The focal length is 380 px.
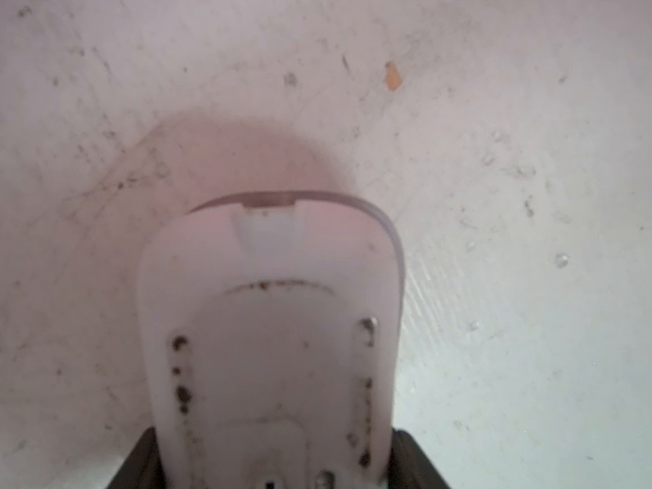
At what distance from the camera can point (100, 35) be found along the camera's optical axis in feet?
0.235

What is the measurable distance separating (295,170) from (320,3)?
3.5cm

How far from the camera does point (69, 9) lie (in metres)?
0.069

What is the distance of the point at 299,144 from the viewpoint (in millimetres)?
90

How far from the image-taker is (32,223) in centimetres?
7.4

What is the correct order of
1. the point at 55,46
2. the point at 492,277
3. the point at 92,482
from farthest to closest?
the point at 492,277, the point at 92,482, the point at 55,46

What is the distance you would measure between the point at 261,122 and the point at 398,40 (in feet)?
0.126

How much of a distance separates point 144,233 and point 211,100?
0.032 m

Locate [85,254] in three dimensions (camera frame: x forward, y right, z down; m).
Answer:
(0.079, -0.055, 0.002)

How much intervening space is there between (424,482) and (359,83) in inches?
3.23

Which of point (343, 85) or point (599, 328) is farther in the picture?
point (599, 328)

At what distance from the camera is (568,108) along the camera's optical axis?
0.373 feet

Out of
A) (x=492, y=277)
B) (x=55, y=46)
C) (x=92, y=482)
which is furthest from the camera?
(x=492, y=277)

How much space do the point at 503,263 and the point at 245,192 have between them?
0.078m

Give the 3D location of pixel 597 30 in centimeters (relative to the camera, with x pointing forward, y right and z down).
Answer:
(11.1, 7.2, -5.4)

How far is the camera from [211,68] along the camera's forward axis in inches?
3.16

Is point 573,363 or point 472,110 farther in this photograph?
point 573,363

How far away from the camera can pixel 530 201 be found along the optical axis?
0.116 metres

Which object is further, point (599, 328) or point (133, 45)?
point (599, 328)

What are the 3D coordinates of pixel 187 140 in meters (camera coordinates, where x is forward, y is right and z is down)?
(0.082, -0.032, -0.022)

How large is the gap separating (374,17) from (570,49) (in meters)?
0.057

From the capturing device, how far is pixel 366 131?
0.095 metres

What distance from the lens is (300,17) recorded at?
84mm
